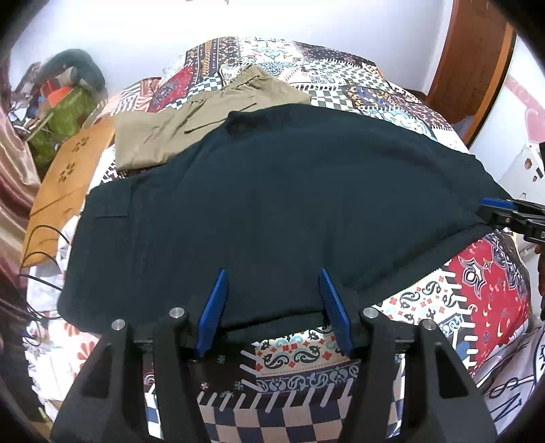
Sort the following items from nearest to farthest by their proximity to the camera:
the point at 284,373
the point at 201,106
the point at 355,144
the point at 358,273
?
1. the point at 284,373
2. the point at 358,273
3. the point at 355,144
4. the point at 201,106

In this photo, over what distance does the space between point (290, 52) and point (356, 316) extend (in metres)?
0.727

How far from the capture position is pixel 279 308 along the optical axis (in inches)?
4.68

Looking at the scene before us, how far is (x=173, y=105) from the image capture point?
38.9 cm

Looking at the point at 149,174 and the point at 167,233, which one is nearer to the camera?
the point at 167,233

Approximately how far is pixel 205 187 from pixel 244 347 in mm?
141

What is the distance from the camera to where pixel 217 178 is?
190 millimetres

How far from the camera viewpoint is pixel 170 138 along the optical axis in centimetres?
27.3

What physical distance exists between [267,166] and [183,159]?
4.21 inches

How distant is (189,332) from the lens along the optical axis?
0.067 metres

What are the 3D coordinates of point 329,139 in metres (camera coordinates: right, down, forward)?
(0.056, -0.079, 0.193)

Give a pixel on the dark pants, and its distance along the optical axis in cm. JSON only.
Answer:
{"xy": [273, 204], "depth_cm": 16.3}

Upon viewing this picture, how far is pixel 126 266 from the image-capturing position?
0.515ft

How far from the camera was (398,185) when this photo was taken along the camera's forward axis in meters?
0.161

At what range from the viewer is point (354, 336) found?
2.44 inches

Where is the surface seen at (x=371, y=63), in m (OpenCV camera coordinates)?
(0.334, -0.533, 0.507)

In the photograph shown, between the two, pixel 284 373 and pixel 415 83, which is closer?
pixel 284 373

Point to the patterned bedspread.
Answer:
(477, 290)

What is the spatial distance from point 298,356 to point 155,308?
0.110 meters
